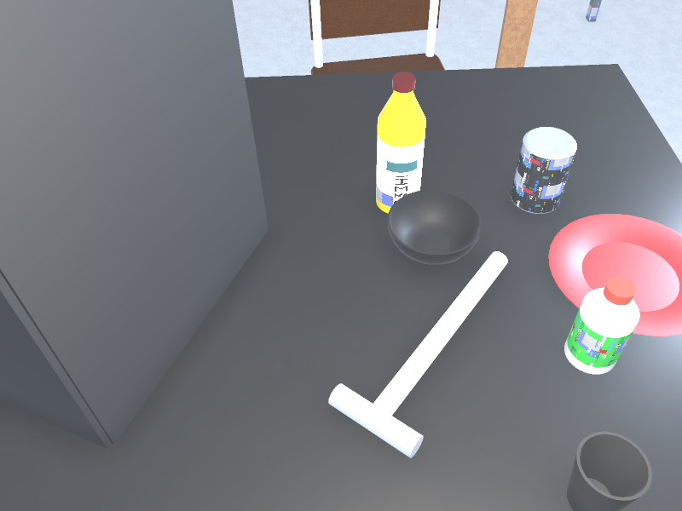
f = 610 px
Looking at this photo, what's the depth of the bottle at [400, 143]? 32.7 in
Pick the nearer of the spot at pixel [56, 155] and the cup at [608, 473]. the spot at pixel [56, 155]
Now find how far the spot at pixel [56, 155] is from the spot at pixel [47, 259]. 3.5 in
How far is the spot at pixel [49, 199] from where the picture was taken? 19.6 in
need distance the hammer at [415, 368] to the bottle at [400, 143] 12.0 in
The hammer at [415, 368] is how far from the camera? 28.1 in
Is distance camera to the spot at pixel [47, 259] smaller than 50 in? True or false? true
